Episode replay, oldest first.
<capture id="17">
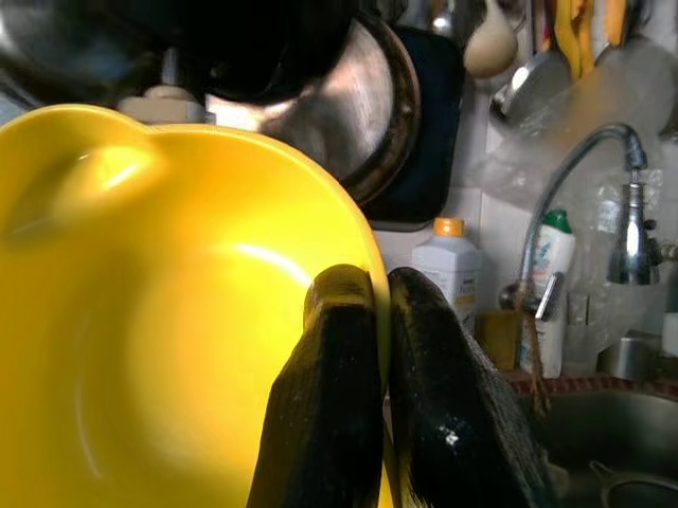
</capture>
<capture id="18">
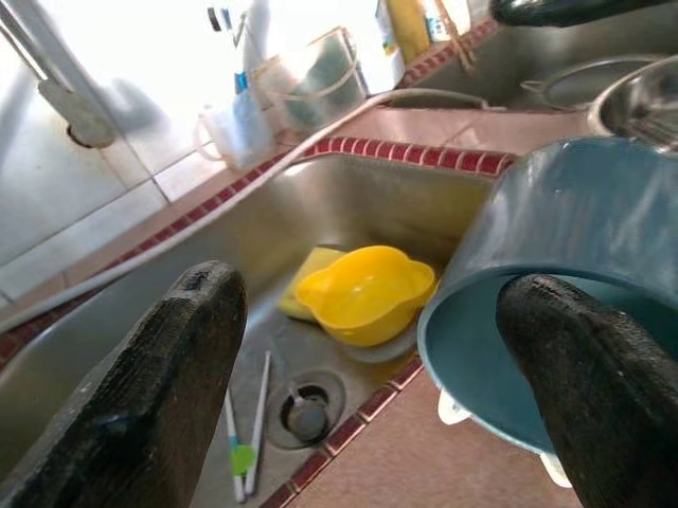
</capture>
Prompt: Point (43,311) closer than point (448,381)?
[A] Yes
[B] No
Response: B

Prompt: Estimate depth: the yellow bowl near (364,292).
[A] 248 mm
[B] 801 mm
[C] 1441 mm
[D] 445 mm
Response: D

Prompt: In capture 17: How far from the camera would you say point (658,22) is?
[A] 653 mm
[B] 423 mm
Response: A

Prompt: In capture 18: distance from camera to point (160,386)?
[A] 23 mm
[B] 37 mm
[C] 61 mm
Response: C

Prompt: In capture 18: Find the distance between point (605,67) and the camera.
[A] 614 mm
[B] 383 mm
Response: A

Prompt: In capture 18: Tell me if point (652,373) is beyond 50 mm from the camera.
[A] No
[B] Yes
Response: B

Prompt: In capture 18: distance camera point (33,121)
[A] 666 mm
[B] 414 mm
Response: B

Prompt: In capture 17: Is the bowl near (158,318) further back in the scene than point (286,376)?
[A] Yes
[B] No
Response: A

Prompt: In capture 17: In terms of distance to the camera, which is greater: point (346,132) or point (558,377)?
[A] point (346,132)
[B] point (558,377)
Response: B

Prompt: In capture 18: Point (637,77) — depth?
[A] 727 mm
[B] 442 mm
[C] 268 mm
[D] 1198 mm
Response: C

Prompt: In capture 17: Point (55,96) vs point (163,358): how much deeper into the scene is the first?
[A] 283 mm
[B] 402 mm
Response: A

